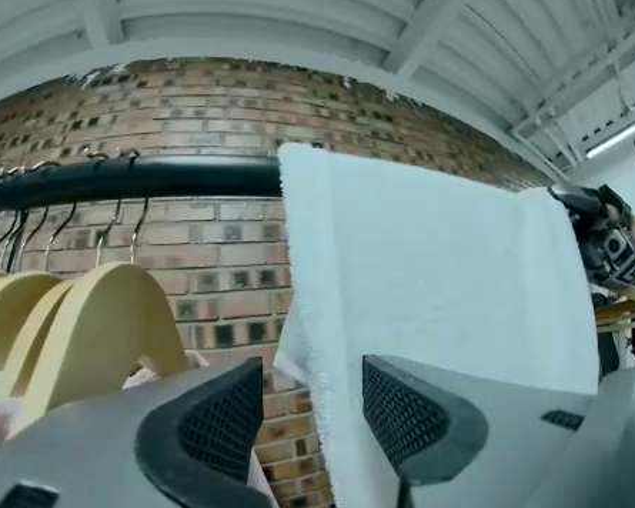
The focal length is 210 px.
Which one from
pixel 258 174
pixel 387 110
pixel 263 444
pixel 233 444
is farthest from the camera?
pixel 387 110

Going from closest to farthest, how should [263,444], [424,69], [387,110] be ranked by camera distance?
[263,444] → [387,110] → [424,69]

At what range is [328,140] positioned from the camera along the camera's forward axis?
0.697m

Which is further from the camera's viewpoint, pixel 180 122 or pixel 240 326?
pixel 180 122

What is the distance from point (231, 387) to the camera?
6.6 centimetres

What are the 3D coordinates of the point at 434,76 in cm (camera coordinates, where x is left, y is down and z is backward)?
(-89.4, -134.2, -125.1)

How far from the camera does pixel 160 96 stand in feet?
1.762

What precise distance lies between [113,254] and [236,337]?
0.365m

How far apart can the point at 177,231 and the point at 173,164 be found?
460 millimetres

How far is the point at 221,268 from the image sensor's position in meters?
0.485

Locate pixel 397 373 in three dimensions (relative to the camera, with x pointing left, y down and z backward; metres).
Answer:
(-0.030, 0.044, -0.071)

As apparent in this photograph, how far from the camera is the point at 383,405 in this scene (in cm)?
7.3

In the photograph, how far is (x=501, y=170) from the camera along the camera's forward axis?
118.1 cm

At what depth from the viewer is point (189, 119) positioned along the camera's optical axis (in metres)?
0.551

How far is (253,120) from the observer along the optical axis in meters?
0.623

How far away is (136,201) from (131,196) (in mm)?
524

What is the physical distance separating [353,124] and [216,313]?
804 mm

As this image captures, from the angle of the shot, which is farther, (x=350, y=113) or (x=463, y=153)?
(x=463, y=153)

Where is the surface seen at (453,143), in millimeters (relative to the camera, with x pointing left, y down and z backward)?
(-748, -608, -1008)

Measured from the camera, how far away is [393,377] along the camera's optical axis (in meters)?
0.070

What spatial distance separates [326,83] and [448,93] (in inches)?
52.82

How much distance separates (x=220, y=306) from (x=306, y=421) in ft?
1.139

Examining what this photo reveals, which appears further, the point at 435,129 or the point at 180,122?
the point at 435,129
